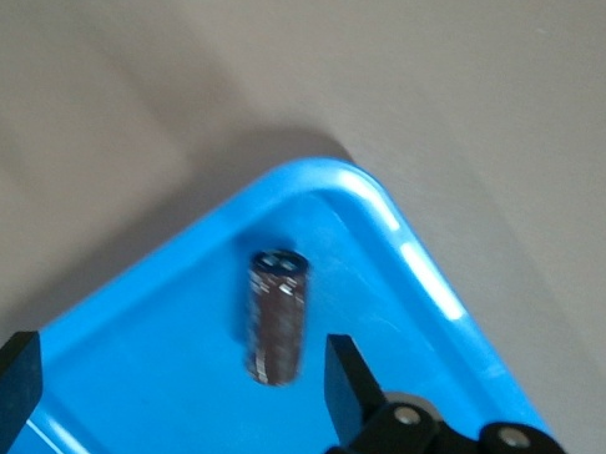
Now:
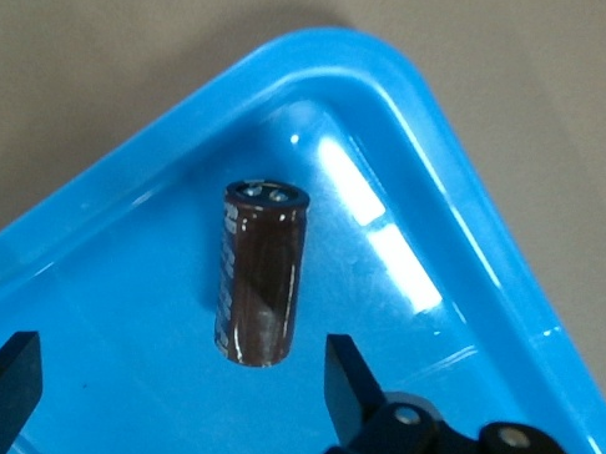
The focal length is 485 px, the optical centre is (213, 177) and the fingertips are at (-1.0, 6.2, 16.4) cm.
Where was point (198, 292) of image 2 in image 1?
[230, 330]
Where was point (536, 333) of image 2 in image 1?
[484, 368]
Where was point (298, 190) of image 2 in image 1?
[302, 258]
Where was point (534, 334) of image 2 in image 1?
[482, 369]
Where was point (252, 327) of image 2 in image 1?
[270, 357]
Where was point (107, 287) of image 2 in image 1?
[162, 328]
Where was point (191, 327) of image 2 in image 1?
[225, 356]
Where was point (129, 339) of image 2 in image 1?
[177, 366]
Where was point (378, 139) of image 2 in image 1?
[359, 224]
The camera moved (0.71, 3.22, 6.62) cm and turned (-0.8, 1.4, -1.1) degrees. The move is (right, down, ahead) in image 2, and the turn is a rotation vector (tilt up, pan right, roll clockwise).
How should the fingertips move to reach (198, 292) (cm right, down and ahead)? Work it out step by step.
Match in image 1: (230, 330)
Lens distortion: small
Corrected for the turn = (230, 330) rotated by (0.8, -1.4, 1.1) degrees = (215, 323)
Disparity in y = 323 − 292 = 31 px
Pixels from centre = 323 − 177 = 146 px
Depth = (focal length × move down − pixels from centre × move ahead) ÷ disparity = (485 × 3.22 − 146 × 6.62) ÷ 31 = (1561.7 − 966.52) ÷ 31 = 595.18 ÷ 31 = 19.2 cm
Right of the camera = (x − centre x) × depth ÷ focal length = (198 − 213) × 19.2 ÷ 485 = -0.6 cm
Down from the camera = (y − centre y) × depth ÷ focal length = (292 − 177) × 19.2 ÷ 485 = 4.6 cm
From the fingertips = (right, down, depth) − fingertips = (-0.6, 4.6, 19.2) − (-1.0, 6.2, 16.4) = (0.4, -1.6, 2.8) cm
Between the fingers? no
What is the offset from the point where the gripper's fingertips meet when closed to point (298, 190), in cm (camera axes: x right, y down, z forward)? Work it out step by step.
Match in image 1: (302, 258)
Lens distortion: small
Corrected for the turn = (302, 258) rotated by (0.8, -1.4, 1.1) degrees = (288, 252)
Disparity in y = 252 − 190 = 62 px
Pixels from centre = 252 − 177 = 75 px
Depth = (focal length × move down − pixels from centre × move ahead) ÷ disparity = (485 × 3.22 − 75 × 6.62) ÷ 62 = (1561.7 − 496.5) ÷ 62 = 1065.2 ÷ 62 = 17.2 cm
Right of the camera = (x − centre x) × depth ÷ focal length = (298 − 213) × 17.2 ÷ 485 = 3.0 cm
Down from the camera = (y − centre y) × depth ÷ focal length = (190 − 177) × 17.2 ÷ 485 = 0.5 cm
From the fingertips = (right, down, depth) − fingertips = (3.0, 0.5, 17.2) − (-1.0, 6.2, 16.4) = (4.0, -5.7, 0.8) cm
Between the fingers? no
